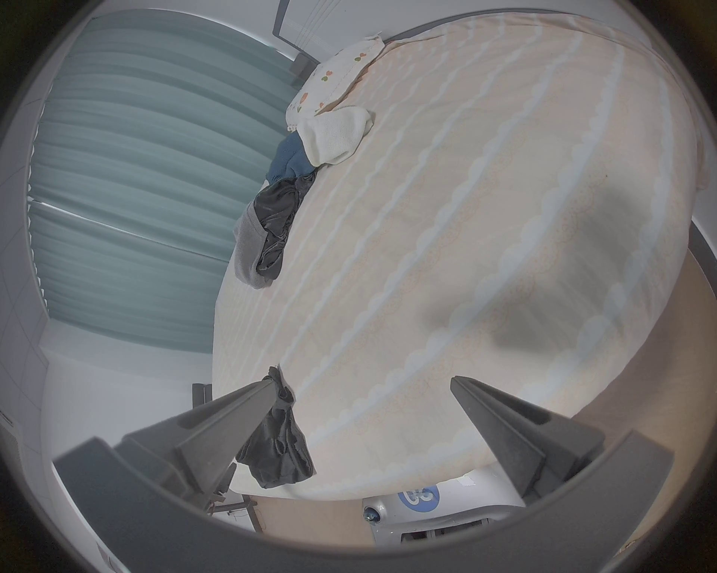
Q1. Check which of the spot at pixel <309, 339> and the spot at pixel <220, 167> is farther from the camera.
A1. the spot at pixel <220, 167>

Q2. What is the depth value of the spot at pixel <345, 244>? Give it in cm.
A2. 27.0 cm

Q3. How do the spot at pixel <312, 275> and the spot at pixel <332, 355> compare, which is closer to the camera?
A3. the spot at pixel <332, 355>

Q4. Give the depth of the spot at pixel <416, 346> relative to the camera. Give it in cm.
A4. 16.3 cm

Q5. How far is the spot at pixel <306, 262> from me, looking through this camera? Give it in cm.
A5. 34.7 cm

